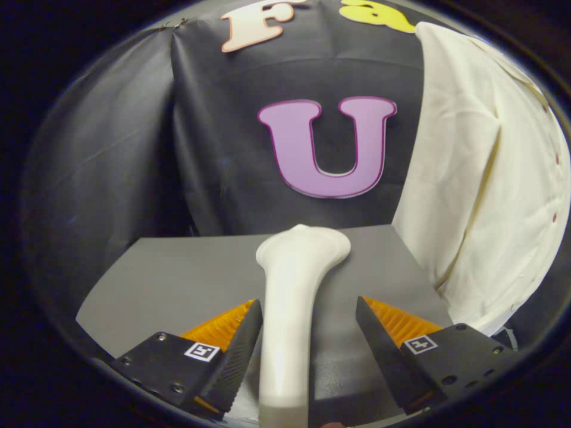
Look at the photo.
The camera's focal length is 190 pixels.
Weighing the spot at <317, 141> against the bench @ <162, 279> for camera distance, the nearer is the bench @ <162, 279>.
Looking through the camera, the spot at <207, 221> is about 0.655 metres away.
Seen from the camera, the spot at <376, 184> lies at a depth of 0.514 metres.
